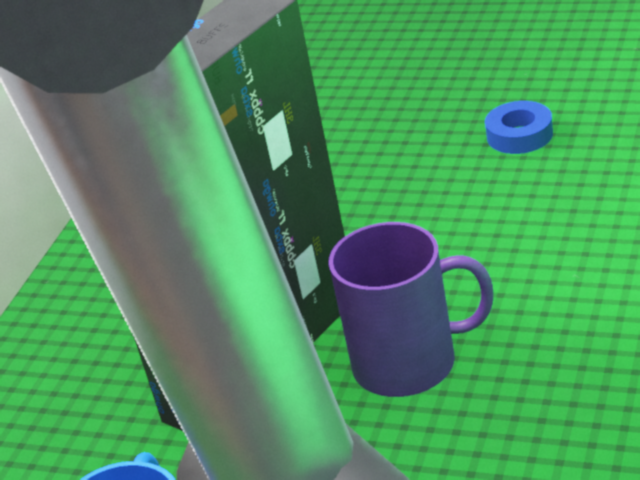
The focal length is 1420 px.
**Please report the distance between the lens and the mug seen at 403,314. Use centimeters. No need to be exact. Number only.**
104

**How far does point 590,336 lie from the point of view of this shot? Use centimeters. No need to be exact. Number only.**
111

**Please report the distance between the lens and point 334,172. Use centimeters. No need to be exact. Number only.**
135

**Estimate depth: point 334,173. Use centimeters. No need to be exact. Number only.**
135

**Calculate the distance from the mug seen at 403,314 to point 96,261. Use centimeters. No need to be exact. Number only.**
42

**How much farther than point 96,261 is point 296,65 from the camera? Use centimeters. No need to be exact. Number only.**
40

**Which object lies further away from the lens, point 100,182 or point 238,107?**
point 238,107

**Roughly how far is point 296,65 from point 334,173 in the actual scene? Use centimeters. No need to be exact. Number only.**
31

